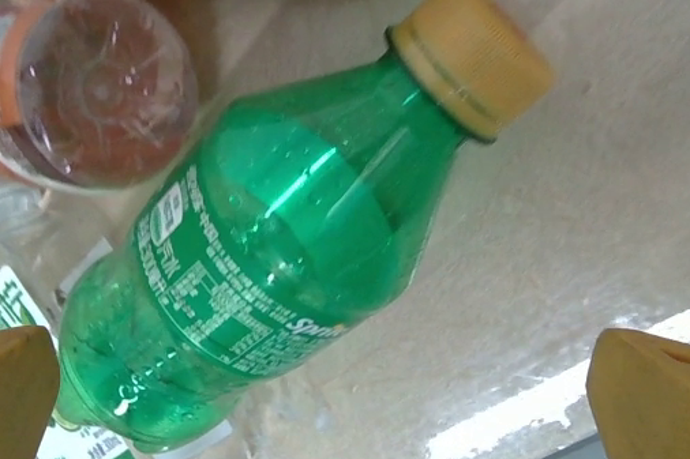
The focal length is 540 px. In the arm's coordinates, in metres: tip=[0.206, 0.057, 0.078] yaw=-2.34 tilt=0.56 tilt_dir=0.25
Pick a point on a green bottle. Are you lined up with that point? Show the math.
Green bottle: at (287, 230)
Where the gripper would land: (376, 300)
Error right in the picture ≈ -0.014 m
Error up in the picture ≈ 0.017 m
Picture right, in the arm's axes = (cos(yaw), sin(yaw)) = (cos(-2.34), sin(-2.34)) = (-0.696, -0.718)
Picture up, in the arm's axes = (-sin(yaw), cos(yaw)) = (0.718, -0.696)
Move = error right × picture right + error up × picture up = -0.014 × (-0.696, -0.718) + 0.017 × (0.718, -0.696) = (0.022, -0.002) m
Target = tip + move = (0.206, 0.057) + (0.022, -0.002) = (0.228, 0.055) m
Length of the move = √(0.022² + (-0.002)²) = 0.022 m
Lined up (within 0.02 m)? 0.022 ≥ 0.02, so no
